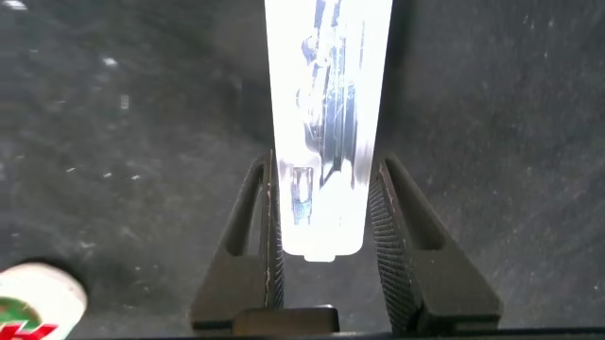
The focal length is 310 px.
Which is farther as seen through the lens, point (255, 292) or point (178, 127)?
point (178, 127)

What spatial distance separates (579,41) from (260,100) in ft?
0.376

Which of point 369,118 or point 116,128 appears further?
point 116,128

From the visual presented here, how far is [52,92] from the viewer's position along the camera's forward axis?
0.409 feet

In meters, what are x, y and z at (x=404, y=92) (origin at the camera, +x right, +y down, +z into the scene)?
(0.041, -0.029, 0.115)

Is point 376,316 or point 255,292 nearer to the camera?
point 255,292

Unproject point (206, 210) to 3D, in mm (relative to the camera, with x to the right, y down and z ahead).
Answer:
(-43, 20, 147)

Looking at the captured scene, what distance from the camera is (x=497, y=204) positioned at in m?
0.136

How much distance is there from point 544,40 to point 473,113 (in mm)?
32

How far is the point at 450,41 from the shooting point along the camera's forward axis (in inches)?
4.20

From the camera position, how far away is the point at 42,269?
0.170 metres

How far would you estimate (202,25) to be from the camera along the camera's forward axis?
10.8 cm

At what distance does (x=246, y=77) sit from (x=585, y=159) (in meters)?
0.142

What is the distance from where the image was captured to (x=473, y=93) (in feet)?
0.376

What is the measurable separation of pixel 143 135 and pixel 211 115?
33 mm

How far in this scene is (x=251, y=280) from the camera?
0.068 meters

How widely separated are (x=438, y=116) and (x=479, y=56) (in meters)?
0.025

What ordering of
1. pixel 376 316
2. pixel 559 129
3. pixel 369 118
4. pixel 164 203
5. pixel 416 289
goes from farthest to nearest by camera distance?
pixel 376 316, pixel 164 203, pixel 559 129, pixel 369 118, pixel 416 289

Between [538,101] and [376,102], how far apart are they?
7.1 centimetres

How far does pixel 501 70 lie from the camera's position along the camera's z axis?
0.362 feet

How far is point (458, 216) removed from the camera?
140mm

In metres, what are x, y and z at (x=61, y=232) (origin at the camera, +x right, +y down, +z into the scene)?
(-0.126, 0.034, 0.162)

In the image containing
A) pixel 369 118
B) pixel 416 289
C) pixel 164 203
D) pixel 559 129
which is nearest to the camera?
pixel 416 289
